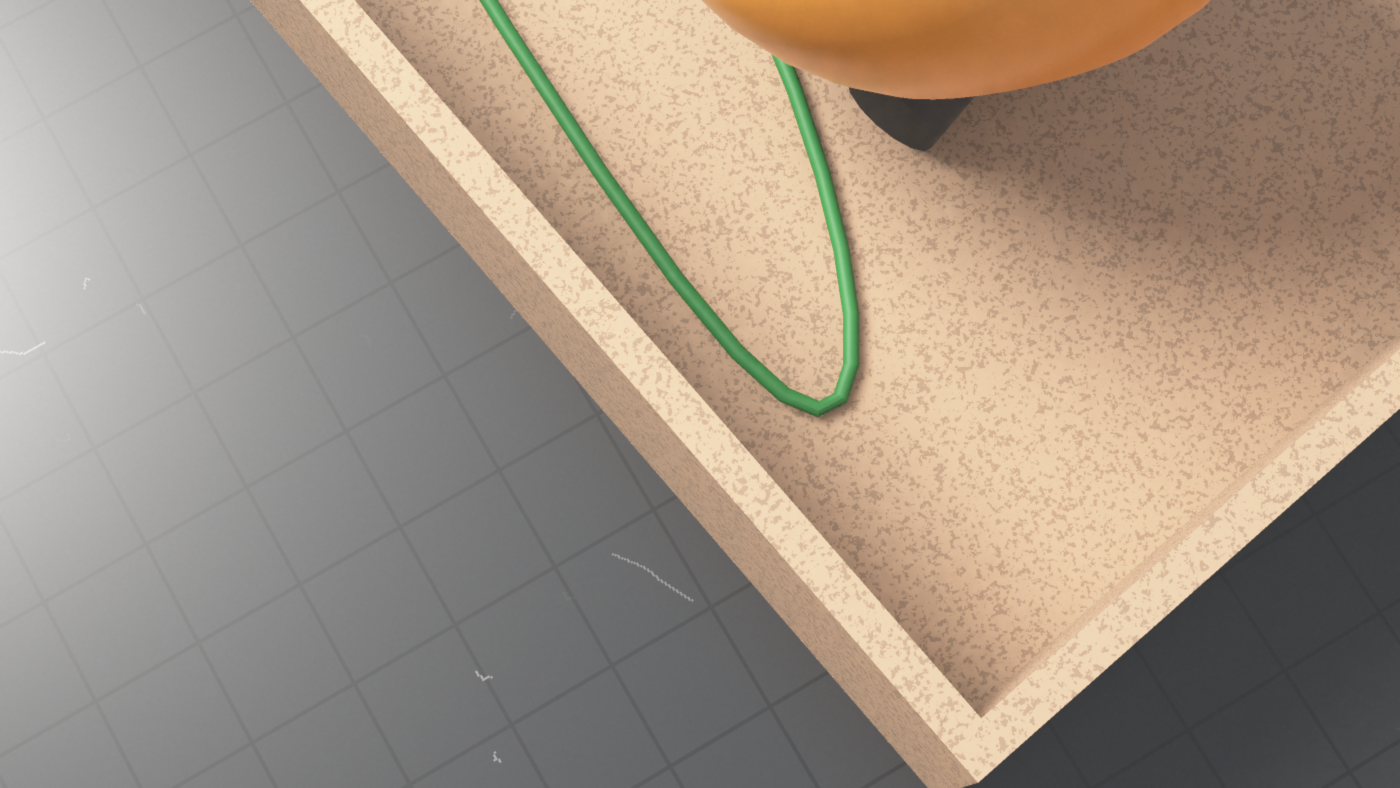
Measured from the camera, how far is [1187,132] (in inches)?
19.47

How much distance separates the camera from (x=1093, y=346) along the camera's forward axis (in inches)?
19.02

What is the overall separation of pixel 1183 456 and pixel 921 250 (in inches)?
3.01

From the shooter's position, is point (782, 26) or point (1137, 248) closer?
point (782, 26)

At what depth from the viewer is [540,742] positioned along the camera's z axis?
466mm

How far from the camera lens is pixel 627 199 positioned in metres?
0.49

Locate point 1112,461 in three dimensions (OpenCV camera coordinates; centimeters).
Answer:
(9.4, 1.5, 47.7)

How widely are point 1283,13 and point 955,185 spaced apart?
9.1 centimetres

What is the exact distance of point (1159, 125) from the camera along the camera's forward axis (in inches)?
19.48

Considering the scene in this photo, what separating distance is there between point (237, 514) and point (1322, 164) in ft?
0.87

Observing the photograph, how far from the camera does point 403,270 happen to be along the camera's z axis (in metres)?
0.49

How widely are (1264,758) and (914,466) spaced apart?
10.1cm

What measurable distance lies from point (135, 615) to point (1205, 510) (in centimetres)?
23.9

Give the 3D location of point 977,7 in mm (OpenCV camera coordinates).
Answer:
(50, -69, 375)

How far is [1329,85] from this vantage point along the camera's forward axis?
497 millimetres

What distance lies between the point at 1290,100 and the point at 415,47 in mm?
209

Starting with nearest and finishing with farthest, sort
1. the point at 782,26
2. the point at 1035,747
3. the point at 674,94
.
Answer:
the point at 782,26 < the point at 1035,747 < the point at 674,94

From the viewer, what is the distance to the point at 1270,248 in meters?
0.49

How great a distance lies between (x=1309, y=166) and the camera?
49.3 centimetres

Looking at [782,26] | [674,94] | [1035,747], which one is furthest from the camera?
[674,94]

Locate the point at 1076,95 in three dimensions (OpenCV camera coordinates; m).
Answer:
(0.089, -0.071, 0.497)
